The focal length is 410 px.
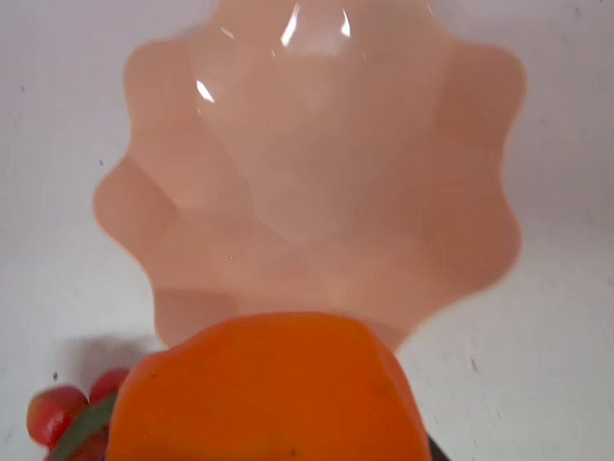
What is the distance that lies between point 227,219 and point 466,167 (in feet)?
0.51

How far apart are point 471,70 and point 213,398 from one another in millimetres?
234

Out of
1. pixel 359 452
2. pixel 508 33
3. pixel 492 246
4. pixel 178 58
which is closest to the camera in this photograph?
pixel 359 452

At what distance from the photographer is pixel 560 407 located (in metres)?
0.26

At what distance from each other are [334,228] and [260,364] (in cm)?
20.9

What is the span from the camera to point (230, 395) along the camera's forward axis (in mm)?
72

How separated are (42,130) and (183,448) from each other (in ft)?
1.21

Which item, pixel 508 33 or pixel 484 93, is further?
pixel 508 33

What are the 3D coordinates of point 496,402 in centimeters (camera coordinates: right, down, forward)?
(11.1, 9.6, 25.9)

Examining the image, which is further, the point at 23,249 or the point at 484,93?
the point at 23,249

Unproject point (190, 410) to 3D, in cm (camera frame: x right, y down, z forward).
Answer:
(-2.1, 2.9, 7.0)

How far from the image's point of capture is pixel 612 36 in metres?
0.30

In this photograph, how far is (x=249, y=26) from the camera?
27.8 cm

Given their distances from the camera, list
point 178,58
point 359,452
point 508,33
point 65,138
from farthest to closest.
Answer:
point 65,138 > point 508,33 > point 178,58 > point 359,452

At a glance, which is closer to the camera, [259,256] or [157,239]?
[157,239]

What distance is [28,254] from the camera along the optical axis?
317 mm

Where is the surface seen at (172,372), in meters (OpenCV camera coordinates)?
(-0.025, 0.025, 0.074)

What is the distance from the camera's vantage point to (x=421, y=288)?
23.4 centimetres

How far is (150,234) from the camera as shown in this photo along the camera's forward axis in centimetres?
25.5

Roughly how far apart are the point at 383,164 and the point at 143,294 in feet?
0.64

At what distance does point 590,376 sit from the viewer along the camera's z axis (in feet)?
0.84

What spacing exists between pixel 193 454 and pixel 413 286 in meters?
0.19

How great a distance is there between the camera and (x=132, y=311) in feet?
0.97
